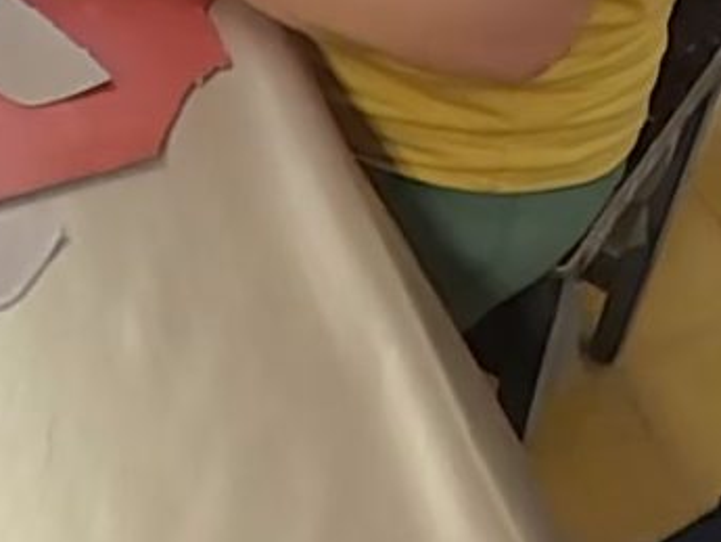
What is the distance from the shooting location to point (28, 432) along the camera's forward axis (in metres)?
0.448

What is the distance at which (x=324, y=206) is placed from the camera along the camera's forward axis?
51.6 cm

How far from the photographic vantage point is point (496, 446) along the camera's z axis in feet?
1.519

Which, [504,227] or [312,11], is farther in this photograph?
[504,227]

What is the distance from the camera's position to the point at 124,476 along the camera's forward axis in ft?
1.454

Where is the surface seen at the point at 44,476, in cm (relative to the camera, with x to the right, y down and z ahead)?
(-11.4, 7.4, 43.9)

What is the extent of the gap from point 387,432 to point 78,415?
4.55 inches

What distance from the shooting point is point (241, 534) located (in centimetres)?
43.5

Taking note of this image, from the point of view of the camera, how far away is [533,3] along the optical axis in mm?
481

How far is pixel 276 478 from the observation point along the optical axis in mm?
446

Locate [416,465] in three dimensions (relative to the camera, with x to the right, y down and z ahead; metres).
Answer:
(0.020, 0.070, 0.452)

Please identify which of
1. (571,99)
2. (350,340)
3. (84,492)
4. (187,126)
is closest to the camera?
(84,492)

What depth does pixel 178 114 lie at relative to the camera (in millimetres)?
539

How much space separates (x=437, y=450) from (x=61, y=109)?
0.230 metres

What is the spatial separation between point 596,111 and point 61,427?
1.189ft

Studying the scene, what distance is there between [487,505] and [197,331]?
0.128 metres

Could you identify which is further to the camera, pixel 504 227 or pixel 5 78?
pixel 504 227

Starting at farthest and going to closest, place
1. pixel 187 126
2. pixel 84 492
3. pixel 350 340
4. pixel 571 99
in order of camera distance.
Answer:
pixel 571 99 → pixel 187 126 → pixel 350 340 → pixel 84 492

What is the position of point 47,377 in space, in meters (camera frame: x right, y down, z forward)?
(-0.120, 0.041, 0.462)

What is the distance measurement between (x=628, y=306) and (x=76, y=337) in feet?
2.805

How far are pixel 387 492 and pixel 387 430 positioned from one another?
0.025 metres

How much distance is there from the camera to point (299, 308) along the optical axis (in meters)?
0.488
